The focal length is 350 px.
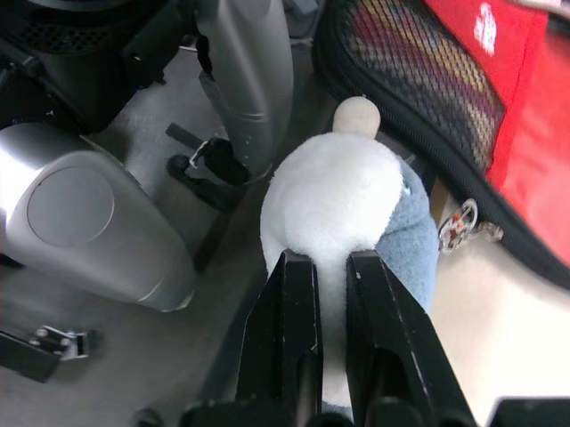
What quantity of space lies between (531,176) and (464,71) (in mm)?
71

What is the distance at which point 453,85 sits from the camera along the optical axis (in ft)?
0.614

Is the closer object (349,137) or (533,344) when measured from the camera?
(349,137)

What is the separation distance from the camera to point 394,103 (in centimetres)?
17.6

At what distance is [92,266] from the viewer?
280 mm

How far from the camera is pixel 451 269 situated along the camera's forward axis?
0.179 m

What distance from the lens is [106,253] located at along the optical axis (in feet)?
0.923

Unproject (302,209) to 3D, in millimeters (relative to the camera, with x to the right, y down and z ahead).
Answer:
(5, -1, 89)

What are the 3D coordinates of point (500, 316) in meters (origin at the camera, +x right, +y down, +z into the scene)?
(0.118, 0.055, 0.187)

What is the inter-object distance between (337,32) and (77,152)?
17.5 cm

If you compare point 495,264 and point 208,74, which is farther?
point 208,74

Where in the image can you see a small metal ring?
(459,228)

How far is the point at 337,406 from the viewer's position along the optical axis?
82mm

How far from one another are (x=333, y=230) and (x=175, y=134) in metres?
0.824

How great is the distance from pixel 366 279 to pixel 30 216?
22.0 centimetres

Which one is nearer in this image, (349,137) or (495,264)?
(349,137)

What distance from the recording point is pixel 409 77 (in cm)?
17.8

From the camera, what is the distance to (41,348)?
722 mm
